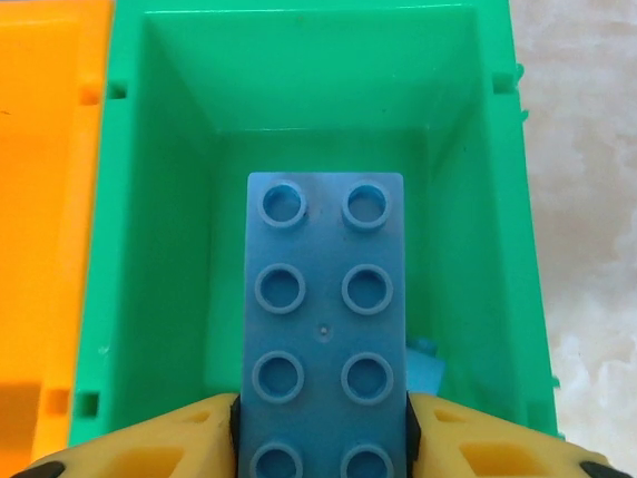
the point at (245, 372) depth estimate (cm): 8.3
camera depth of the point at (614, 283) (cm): 18.6
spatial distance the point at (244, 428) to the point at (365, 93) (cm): 14.3
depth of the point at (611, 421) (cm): 17.4
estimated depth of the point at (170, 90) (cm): 15.7
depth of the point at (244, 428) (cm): 8.1
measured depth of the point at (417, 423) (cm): 7.7
